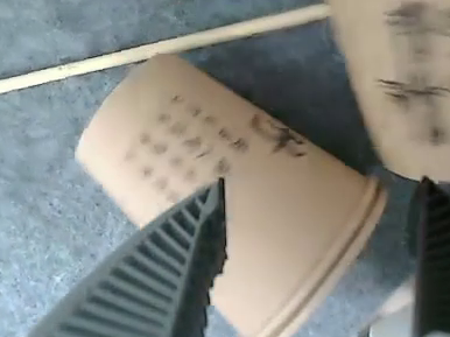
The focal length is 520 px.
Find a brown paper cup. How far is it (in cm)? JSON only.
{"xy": [170, 132], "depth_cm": 17.8}
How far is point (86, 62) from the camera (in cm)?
22.1
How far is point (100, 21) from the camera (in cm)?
22.0
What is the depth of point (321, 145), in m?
0.22
